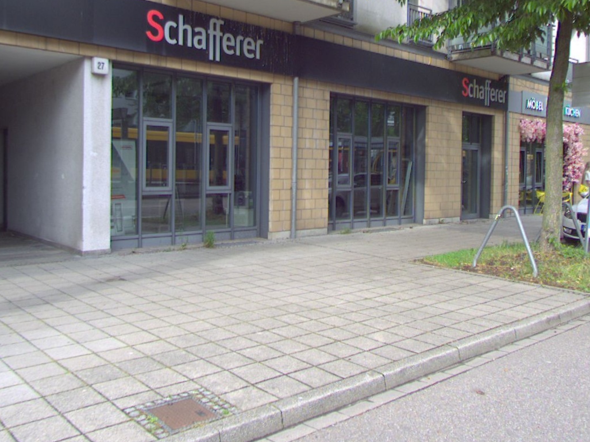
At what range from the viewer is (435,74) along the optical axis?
14.4m

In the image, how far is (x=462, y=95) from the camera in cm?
1529

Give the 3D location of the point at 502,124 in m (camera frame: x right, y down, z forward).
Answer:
(6.15, -2.78, 17.13)

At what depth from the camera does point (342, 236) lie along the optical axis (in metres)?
11.7

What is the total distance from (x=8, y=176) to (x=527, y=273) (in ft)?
31.7

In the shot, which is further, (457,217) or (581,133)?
(581,133)

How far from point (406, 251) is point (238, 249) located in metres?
2.90

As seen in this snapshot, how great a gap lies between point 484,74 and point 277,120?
803 centimetres

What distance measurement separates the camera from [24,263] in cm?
785

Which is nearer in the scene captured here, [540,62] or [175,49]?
[175,49]

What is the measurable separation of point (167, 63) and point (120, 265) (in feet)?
11.2

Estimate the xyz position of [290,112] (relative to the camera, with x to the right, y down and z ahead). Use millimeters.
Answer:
(-103, -2097, 11273)

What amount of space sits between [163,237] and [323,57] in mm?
4858

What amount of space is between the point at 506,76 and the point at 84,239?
13235mm

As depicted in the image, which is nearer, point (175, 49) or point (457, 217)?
point (175, 49)

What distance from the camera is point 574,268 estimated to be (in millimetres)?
8412

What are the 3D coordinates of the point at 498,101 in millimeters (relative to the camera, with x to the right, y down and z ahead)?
(5894, -3344, 16664)

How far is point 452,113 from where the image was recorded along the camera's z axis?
15247mm

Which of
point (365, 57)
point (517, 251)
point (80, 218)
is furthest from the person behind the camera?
point (365, 57)

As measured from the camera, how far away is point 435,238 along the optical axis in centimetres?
1196

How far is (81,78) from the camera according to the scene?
334 inches

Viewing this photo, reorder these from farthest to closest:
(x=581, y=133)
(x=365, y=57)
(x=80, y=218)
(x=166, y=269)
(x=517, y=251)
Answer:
(x=581, y=133), (x=365, y=57), (x=517, y=251), (x=80, y=218), (x=166, y=269)

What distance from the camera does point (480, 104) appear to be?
16.1 metres
